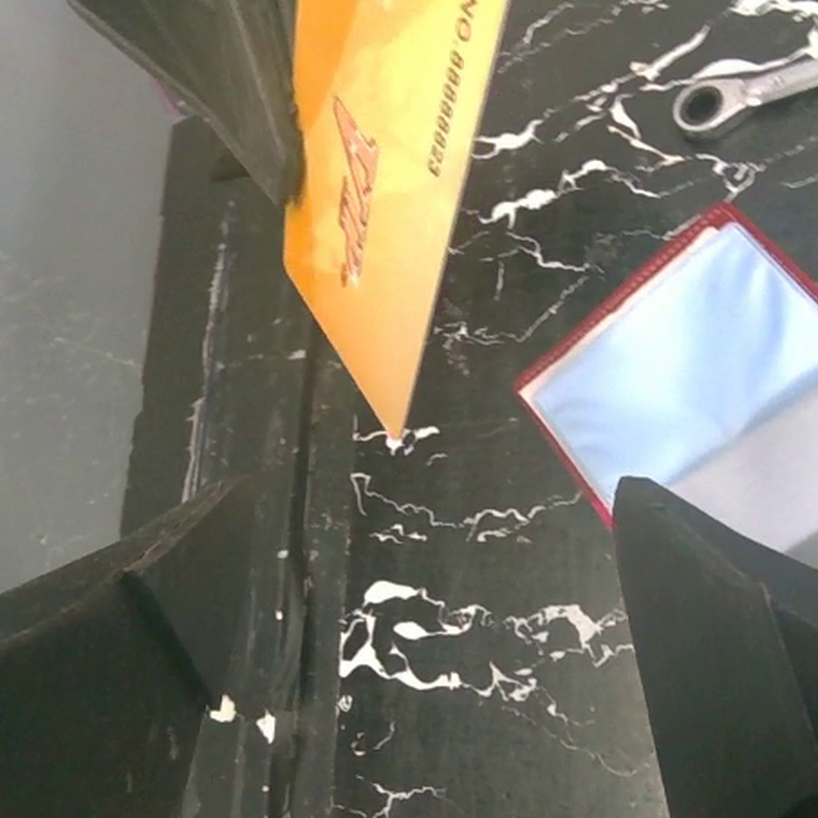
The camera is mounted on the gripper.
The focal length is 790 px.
Query: To centre the card holder at (721, 392) by extending the frame, which side should I extend, right or left?
Result: Right.
Query: After exchanging the two side halves of this picture, would the left half contain the part of the card holder at (721, 392)?
Result: Yes.
